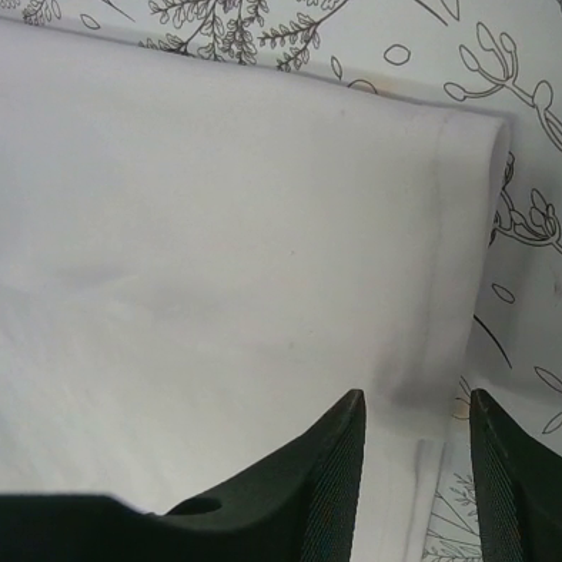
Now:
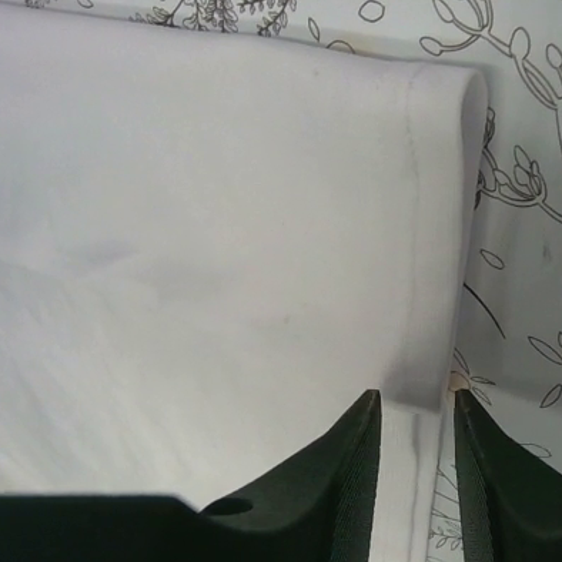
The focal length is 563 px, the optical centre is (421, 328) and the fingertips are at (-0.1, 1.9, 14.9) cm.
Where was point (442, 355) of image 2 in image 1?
[452, 381]
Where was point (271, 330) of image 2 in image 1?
[274, 353]
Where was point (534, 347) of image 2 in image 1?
[539, 376]
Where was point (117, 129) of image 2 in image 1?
[116, 148]
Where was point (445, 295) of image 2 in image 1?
[455, 326]
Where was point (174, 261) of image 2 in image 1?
[170, 282]
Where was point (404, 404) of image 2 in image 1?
[407, 427]
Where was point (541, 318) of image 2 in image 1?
[548, 350]
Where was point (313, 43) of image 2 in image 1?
[334, 81]
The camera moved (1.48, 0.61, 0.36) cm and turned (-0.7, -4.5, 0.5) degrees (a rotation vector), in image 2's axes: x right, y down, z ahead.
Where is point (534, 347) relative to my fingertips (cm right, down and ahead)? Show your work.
In image 1: (539, 376)
Lens distortion: small
Without the rotation = (539, 376) rotated by (0.7, 4.5, -0.5) degrees = (586, 369)
Shift in x = 586 - 534 = 52 px
Pixels from centre = 586 - 421 = 165 px
Depth = (focal length × move right - pixels from centre × move ahead) / shift = (563 × 1.48 - 165 × 0.36) / 52 = (833.24 - 59.4) / 52 = 773.84 / 52 = 14.9 cm
Right of the camera = (x - centre x) × depth / focal length = (534 - 421) × 14.9 / 563 = 3.0 cm
Down from the camera = (y - centre y) × depth / focal length = (347 - 328) × 14.9 / 563 = 0.5 cm
Offset = (right, down, depth) - fingertips = (3.0, 0.5, 14.9) - (-0.1, 1.9, 14.9) = (3.1, -1.4, 0.0) cm
Would closing now pinch that exact spot? maybe
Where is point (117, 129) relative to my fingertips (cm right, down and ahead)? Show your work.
In image 1: (116, 148)
Lens distortion: small
Without the rotation = (116, 148) rotated by (0.7, 4.5, -0.5) degrees = (168, 150)
Shift in x = 168 - 117 = 51 px
Pixels from centre = 168 - 421 = -253 px
Depth = (focal length × move right - pixels from centre × move ahead) / shift = (563 × 1.48 - (-253) × 0.36) / 51 = (833.24 - (-91.08)) / 51 = 924.32 / 51 = 18.1 cm
Right of the camera ≈ -9.9 cm
Down from the camera ≈ -6.5 cm
Offset = (right, down, depth) - fingertips = (-9.9, -6.5, 18.1) - (-0.1, 1.9, 14.9) = (-9.8, -8.4, 3.2) cm
Would closing now pinch that exact spot? no
